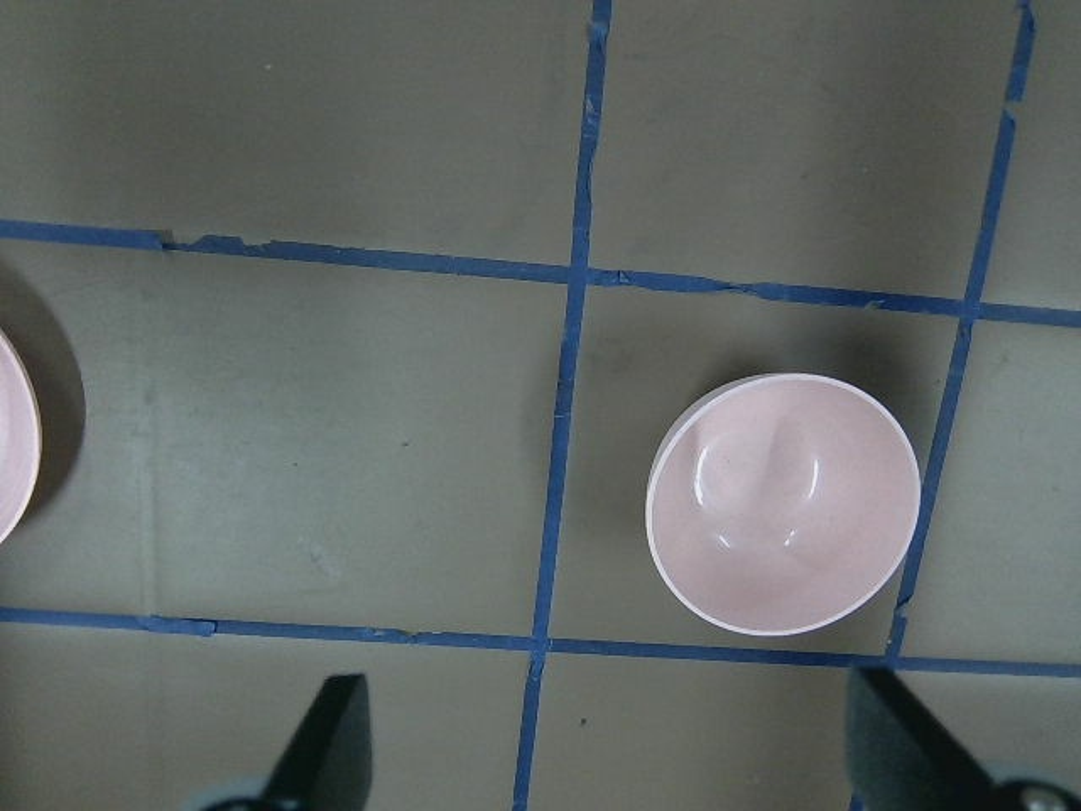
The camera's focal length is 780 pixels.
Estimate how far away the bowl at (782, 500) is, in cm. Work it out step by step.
Physical span ~ 14.7 cm
Opposite edges: (783, 374), (783, 634)
Span in pixels = 634 - 374 = 260 px
Distance from the camera = focal length * physical span / span in pixels = 780 * 14.7 / 260 = 44.1 cm
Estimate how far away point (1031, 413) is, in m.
0.484
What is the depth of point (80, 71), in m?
0.411
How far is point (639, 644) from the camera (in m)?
0.510
